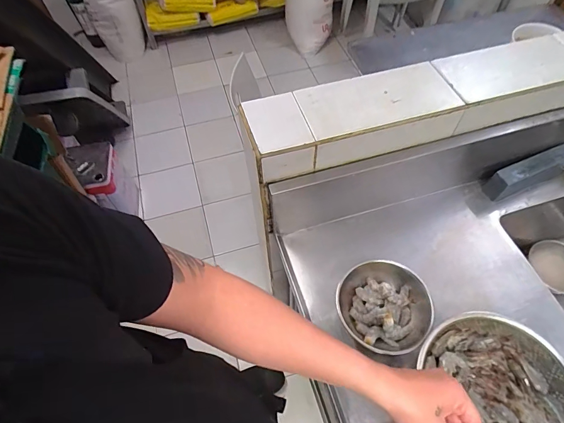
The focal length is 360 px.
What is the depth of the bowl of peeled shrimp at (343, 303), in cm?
68.6
